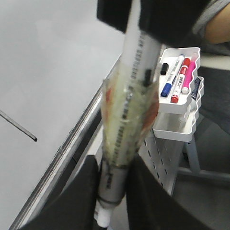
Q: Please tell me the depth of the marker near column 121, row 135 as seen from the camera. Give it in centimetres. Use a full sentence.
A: From the viewpoint of this photo, the marker near column 121, row 135 is 8.0 cm away.
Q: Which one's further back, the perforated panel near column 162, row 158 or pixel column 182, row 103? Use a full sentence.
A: Between the perforated panel near column 162, row 158 and pixel column 182, row 103, the one lying at greater depth is the perforated panel near column 162, row 158.
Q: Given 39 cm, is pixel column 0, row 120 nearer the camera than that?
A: Yes.
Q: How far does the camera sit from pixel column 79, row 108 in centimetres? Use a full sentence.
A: Pixel column 79, row 108 appears at a camera distance of 27.4 cm.
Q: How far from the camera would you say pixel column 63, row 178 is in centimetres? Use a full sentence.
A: From the viewpoint of this photo, pixel column 63, row 178 is 25.7 cm away.
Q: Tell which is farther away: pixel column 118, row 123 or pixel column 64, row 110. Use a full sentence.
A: Ranking pixel column 118, row 123 and pixel column 64, row 110 by depth, the farther comes out as pixel column 64, row 110.
